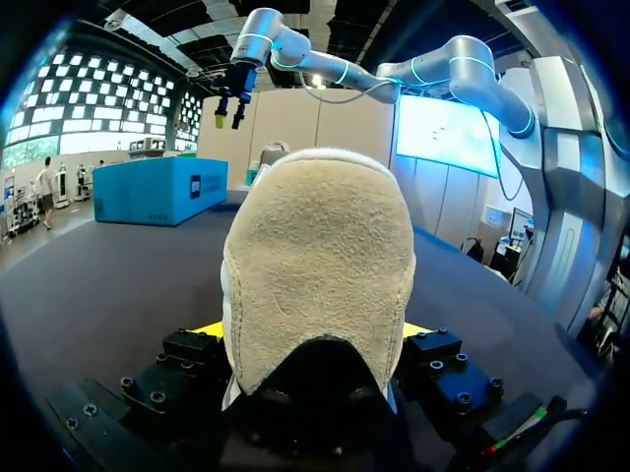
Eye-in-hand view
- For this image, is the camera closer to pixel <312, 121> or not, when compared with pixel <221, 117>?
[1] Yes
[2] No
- [2] No
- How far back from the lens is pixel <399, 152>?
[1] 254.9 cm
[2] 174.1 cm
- [2] 174.1 cm
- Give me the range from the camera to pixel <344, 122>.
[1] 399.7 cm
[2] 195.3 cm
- [2] 195.3 cm
